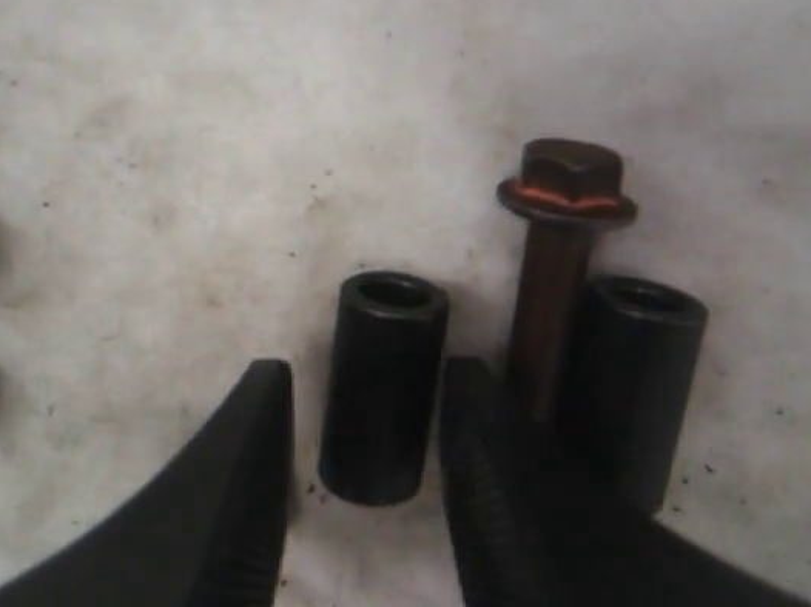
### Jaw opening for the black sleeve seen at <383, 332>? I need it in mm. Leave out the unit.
17

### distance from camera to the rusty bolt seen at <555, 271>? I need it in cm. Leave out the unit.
11.4

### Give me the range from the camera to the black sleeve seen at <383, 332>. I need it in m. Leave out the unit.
0.113

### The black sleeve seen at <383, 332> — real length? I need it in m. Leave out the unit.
0.037

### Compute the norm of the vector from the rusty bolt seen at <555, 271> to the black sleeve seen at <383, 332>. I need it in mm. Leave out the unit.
28

